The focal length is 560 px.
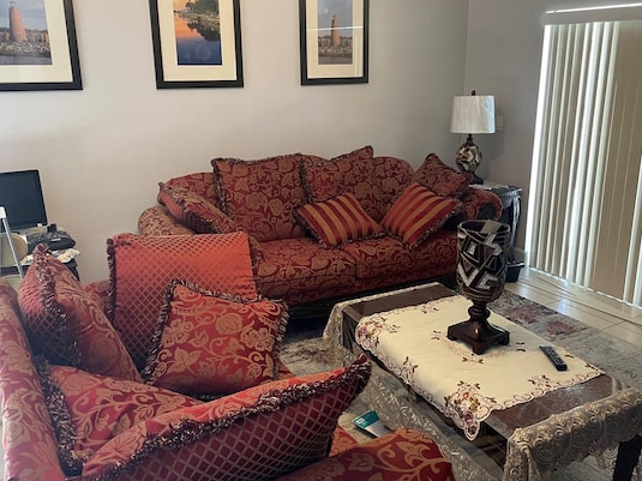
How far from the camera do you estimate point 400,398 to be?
224cm

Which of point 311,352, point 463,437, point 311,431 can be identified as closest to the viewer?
point 311,431

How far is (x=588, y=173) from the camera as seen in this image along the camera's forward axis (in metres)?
3.68

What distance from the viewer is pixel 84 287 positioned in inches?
84.3

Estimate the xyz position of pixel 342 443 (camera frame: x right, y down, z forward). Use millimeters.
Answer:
(62, 575, 1591)

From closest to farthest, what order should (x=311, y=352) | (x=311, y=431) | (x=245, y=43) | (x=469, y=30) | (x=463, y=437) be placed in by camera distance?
(x=311, y=431) < (x=463, y=437) < (x=311, y=352) < (x=245, y=43) < (x=469, y=30)

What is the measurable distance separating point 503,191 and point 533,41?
111 cm

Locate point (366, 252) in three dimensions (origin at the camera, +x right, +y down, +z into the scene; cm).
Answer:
(28, 7, 335)

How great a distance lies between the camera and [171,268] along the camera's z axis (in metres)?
2.07

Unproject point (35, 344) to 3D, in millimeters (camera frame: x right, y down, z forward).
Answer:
(-780, 285, 1554)

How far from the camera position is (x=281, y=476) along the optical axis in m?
1.12

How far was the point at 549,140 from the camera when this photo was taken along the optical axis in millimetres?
3958

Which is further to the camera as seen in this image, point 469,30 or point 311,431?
point 469,30

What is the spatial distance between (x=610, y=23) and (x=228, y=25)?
2.42 meters

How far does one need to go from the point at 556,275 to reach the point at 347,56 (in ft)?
7.36

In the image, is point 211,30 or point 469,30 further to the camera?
point 469,30

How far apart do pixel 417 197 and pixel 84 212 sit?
6.94 ft

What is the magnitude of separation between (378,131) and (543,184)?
132cm

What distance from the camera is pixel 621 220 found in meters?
3.51

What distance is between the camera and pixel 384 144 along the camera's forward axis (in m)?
4.48

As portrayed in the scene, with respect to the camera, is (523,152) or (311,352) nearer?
(311,352)

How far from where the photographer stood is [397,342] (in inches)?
87.6

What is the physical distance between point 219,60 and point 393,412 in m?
2.56
